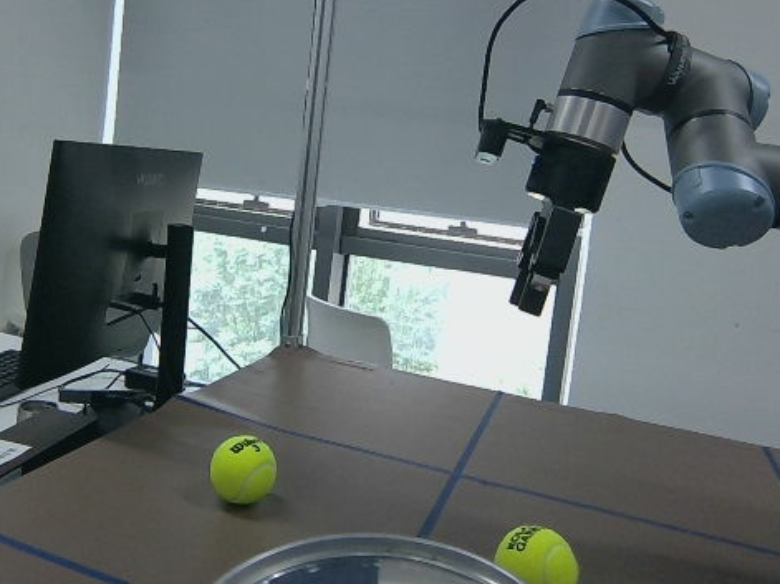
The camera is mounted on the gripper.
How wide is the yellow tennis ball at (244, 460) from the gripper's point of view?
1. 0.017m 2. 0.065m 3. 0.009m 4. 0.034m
2. 0.065m

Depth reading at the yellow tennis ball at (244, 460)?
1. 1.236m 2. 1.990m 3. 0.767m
3. 0.767m

